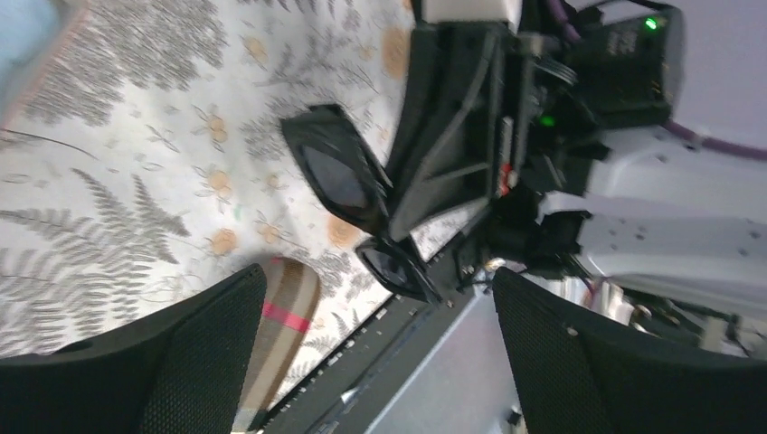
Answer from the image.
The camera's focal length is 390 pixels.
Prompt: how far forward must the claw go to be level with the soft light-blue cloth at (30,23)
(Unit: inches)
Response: 3.9 inches

